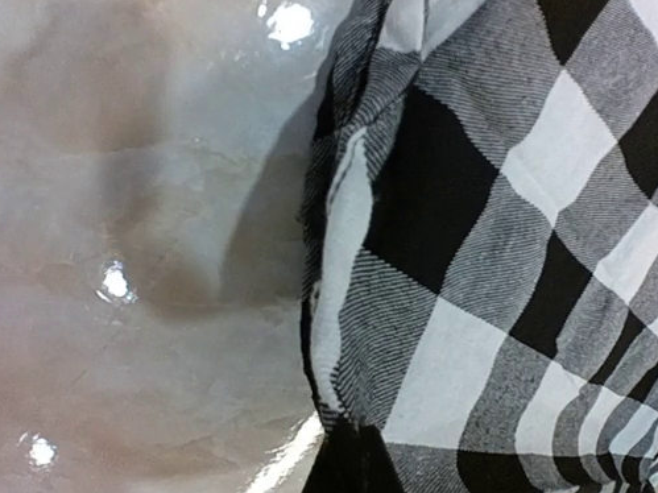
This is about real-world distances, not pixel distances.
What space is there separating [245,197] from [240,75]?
0.030 metres

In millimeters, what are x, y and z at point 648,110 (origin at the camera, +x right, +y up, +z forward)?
(116, 48, 129)

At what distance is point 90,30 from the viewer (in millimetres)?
85

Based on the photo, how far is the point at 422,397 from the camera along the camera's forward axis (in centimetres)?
13.6

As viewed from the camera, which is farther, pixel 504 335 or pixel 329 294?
pixel 504 335

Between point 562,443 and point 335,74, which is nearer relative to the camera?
point 335,74

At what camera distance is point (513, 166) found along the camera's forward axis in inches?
4.73

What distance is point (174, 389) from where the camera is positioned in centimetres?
13.0

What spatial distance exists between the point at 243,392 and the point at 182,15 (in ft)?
0.361

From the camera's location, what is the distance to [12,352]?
11.0 centimetres

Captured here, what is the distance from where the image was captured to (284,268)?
124 mm

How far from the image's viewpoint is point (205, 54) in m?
0.096

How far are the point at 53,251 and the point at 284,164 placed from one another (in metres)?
0.066

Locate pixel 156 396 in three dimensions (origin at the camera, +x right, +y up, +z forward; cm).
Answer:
(-5.4, -4.7, 12.9)

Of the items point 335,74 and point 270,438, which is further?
point 270,438

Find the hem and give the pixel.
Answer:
[352,433]

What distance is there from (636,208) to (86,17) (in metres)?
0.193

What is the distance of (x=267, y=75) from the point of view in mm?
102
